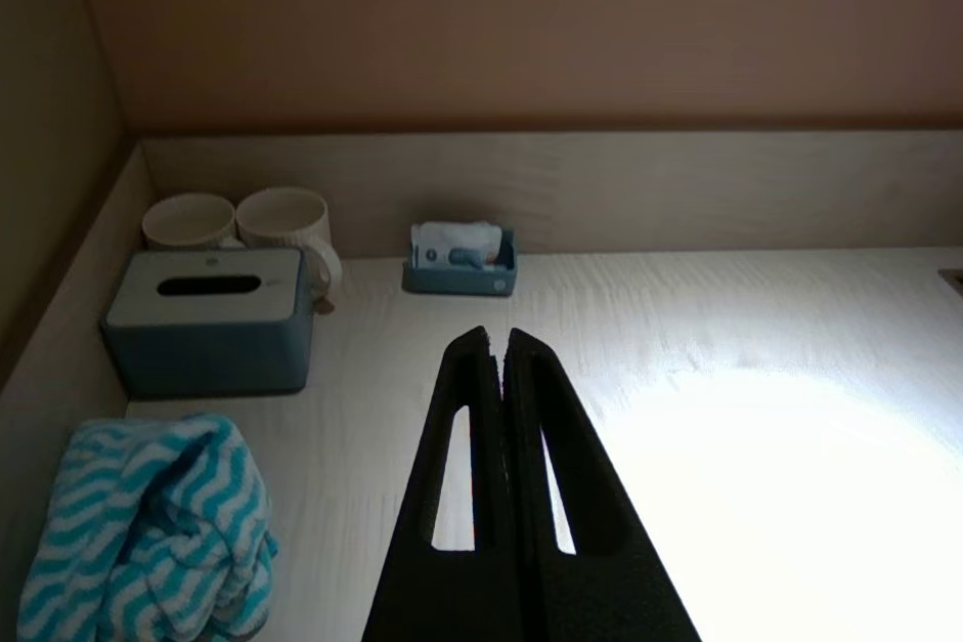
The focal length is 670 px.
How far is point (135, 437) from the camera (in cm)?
41.1
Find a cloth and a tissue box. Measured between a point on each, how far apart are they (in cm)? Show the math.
Cloth: at (145, 590), depth ~ 39.0 cm
Tissue box: at (210, 315), depth ~ 54.2 cm
Gap across the image ~ 17.6 cm
Depth gap = 54.2 - 39.0 = 15.2 cm
Distance = sqrt(gap across the image**2 + depth gap**2) = sqrt(17.6**2 + 15.2**2) = 23.3 cm
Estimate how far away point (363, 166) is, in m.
0.670
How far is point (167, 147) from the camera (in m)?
0.636
